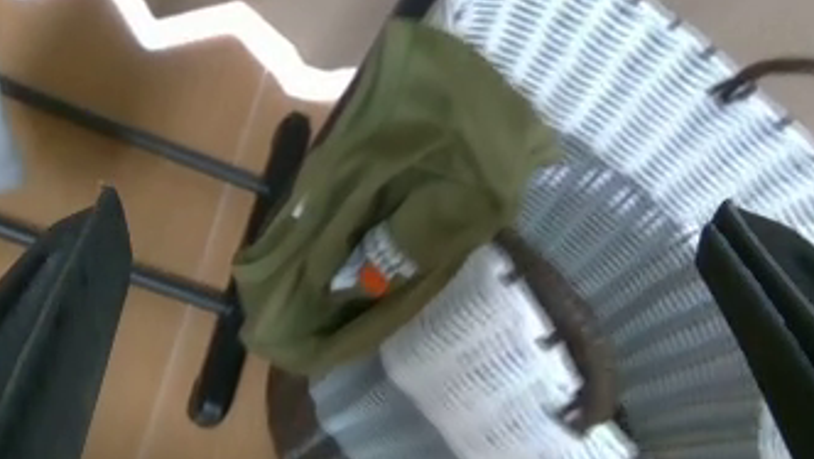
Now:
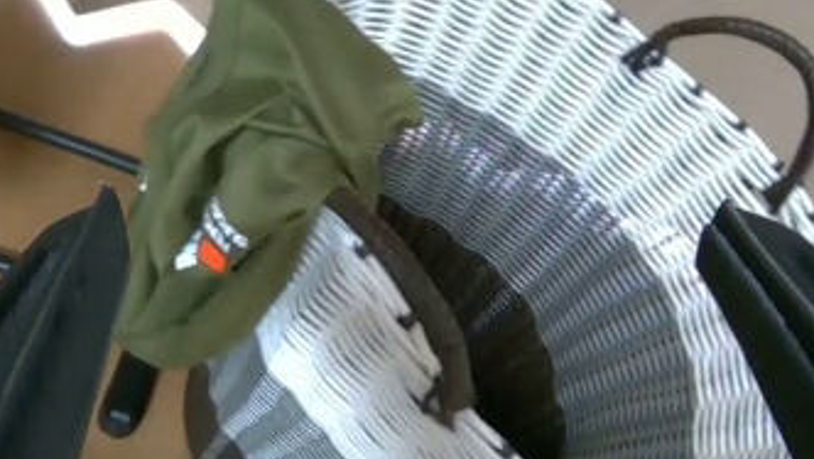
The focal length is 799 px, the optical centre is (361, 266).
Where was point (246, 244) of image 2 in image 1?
[412, 273]
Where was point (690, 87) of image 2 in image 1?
[773, 121]
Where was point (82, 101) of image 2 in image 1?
[156, 101]
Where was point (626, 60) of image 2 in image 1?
[712, 92]
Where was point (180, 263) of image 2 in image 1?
[336, 285]
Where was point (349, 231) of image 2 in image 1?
[499, 263]
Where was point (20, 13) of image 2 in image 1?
[98, 16]
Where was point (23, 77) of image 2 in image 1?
[109, 81]
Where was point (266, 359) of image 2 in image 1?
[386, 368]
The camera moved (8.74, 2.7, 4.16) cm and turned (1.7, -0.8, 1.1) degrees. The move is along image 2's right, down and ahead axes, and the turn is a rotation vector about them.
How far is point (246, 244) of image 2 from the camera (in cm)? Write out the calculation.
Match in image 1: (412, 273)
Lens distortion: small
Corrected for the turn = (412, 273) rotated by (-1.7, 0.8, -1.1) degrees = (424, 296)
Parallax in x = 424 − 246 = 178 px
Pixels from centre = 424 − 361 = 63 px
Depth = (focal length × move right − pixels from centre × move ahead) ÷ parallax = (799 × 8.74 − 63 × 4.16) ÷ 178 = (6983.26 − 262.08) ÷ 178 = 6721.18 ÷ 178 = 37.8 cm
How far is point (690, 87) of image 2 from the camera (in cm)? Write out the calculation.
Match in image 1: (773, 121)
Lens distortion: small
Corrected for the turn = (773, 121) rotated by (-1.7, 0.8, -1.1) degrees = (782, 136)
Parallax in x = 782 − 690 = 92 px
Pixels from centre = 782 − 361 = 421 px
Depth = (focal length × move right − pixels from centre × move ahead) ÷ parallax = (799 × 8.74 − 421 × 4.16) ÷ 92 = (6983.26 − 1751.36) ÷ 92 = 5231.9 ÷ 92 = 56.9 cm
